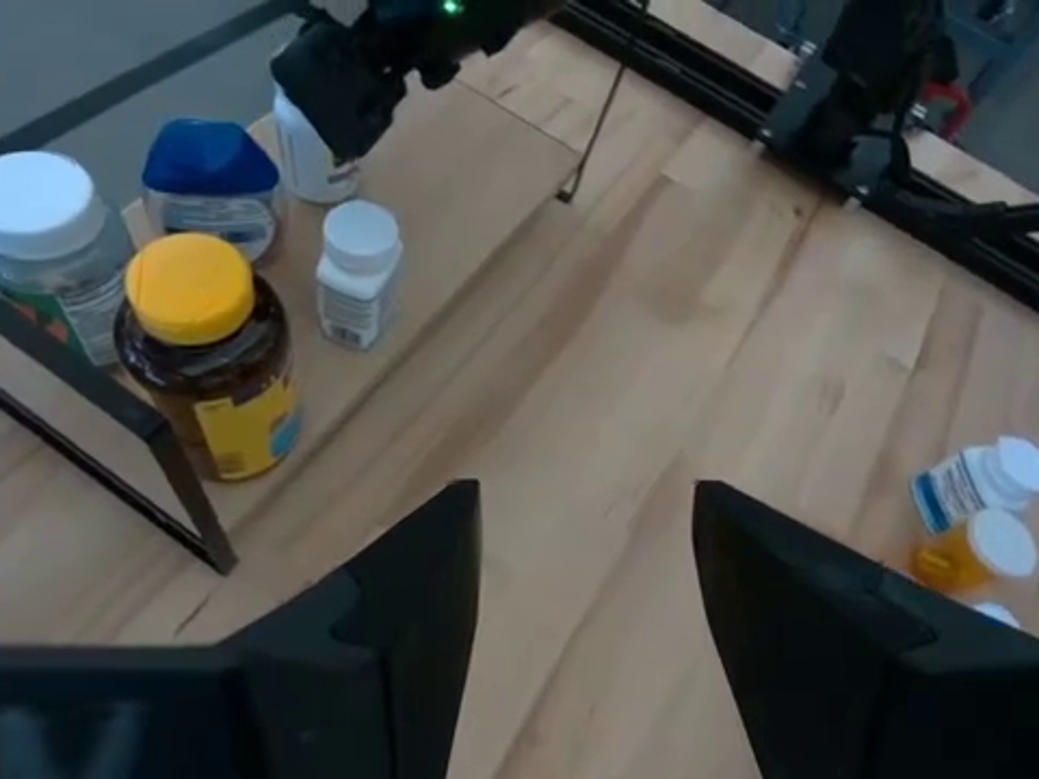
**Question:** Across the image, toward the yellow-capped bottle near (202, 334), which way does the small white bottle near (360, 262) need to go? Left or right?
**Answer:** Left

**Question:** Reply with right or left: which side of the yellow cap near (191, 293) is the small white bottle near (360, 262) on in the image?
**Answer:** Right

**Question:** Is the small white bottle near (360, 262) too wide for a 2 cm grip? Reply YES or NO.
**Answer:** YES

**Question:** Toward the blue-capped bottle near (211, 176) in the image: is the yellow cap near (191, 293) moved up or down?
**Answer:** Up

